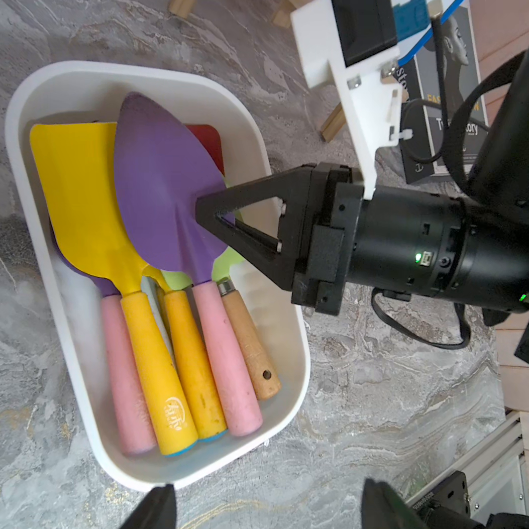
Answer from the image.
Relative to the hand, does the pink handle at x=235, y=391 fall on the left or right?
Left
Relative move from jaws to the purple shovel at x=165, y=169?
Left 0.060 metres, up 0.065 metres, forward 0.147 metres
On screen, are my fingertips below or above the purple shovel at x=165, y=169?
Below
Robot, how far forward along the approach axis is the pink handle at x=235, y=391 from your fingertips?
0.121 metres
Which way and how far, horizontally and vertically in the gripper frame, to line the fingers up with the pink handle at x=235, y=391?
Left 0.023 metres, down 0.067 metres
